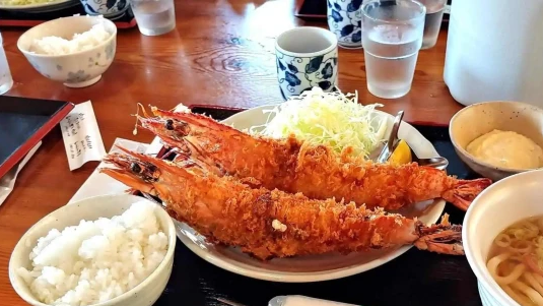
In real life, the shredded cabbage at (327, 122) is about 14cm long.
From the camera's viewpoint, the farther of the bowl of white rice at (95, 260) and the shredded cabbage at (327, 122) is the shredded cabbage.
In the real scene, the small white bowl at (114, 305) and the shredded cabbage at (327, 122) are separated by 31cm, point to point.
